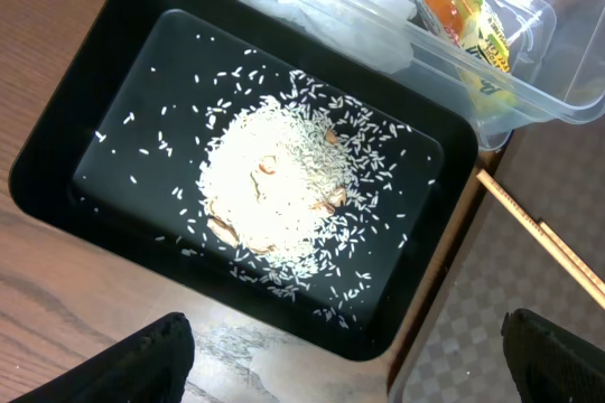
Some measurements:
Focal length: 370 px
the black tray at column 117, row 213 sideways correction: 16.9 cm to the left
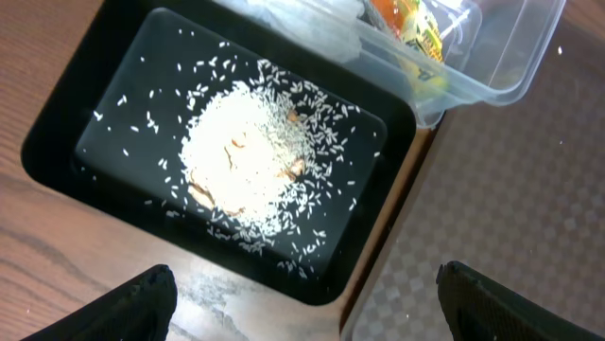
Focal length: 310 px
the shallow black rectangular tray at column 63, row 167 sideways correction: 20.6 cm to the left
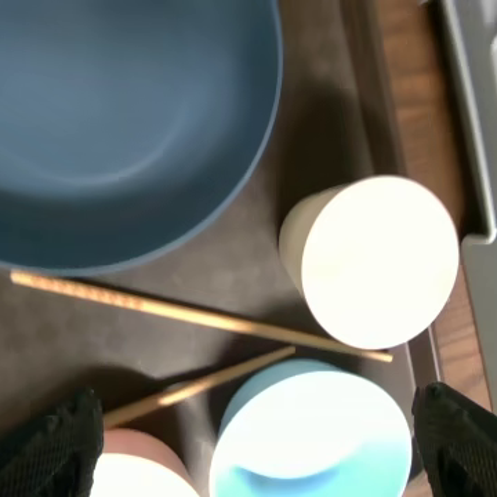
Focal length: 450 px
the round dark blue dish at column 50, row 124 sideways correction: 11.0 cm to the left
